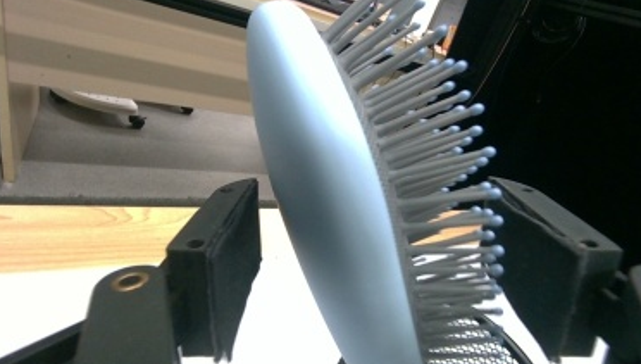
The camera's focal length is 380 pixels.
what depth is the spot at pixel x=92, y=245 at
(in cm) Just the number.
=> 28.9
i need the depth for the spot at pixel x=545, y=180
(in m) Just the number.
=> 1.259
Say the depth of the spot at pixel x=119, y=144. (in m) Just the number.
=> 1.538
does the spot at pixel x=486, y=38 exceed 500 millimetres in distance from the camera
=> Yes.
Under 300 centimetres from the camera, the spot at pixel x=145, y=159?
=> Yes.
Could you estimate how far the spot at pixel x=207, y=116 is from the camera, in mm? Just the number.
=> 2044
